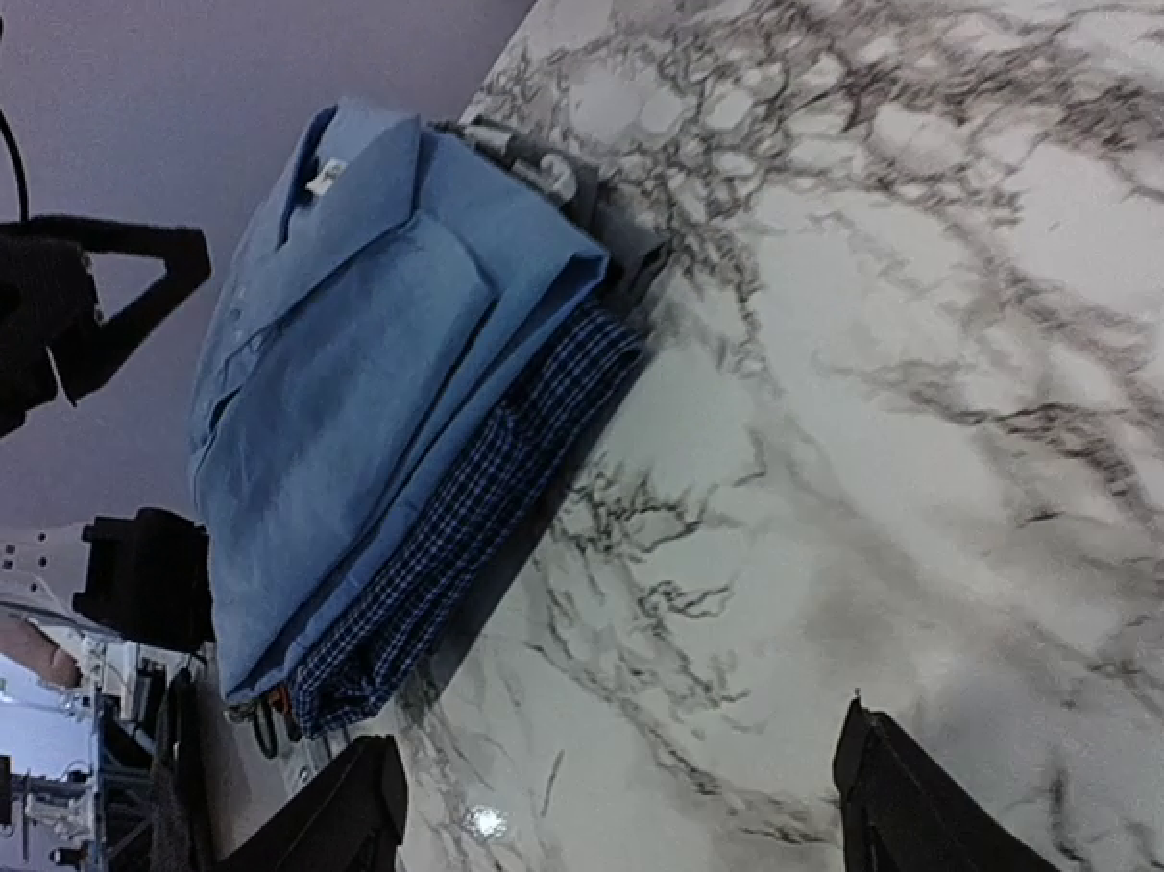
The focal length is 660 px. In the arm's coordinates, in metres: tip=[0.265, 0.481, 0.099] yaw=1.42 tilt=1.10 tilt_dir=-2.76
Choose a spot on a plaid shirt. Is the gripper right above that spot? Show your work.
Plaid shirt: pixel (373, 648)
Spot straight below the gripper: (845, 736)
Gap right in the picture ≈ -0.172 m
Gap up in the picture ≈ 0.035 m
Picture right, in the arm's axes = (cos(yaw), sin(yaw)) = (cos(1.42), sin(1.42)) = (0.150, 0.989)
Picture up, in the arm's axes = (-sin(yaw), cos(yaw)) = (-0.989, 0.150)
Move = gap right × picture right + gap up × picture up = -0.172 × (0.150, 0.989) + 0.035 × (-0.989, 0.150) = (-0.060, -0.165) m
Goal = tip + move = (0.265, 0.481) + (-0.060, -0.165) = (0.205, 0.316) m
Length of the move = √((-0.060)² + (-0.165)²) = 0.176 m
Lined up (within 0.02 m)? 0.176 ≥ 0.02, so no
